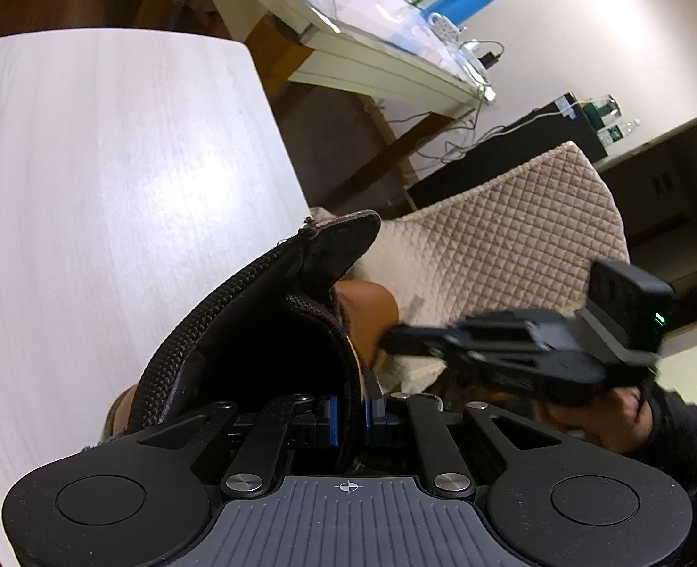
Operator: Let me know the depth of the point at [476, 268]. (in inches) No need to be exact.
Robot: 36
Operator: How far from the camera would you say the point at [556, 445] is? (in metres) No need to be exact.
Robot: 0.06
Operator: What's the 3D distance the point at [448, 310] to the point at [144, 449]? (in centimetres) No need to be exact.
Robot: 92
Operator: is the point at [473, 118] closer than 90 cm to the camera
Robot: Nope.
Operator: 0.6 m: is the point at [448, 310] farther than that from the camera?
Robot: Yep.
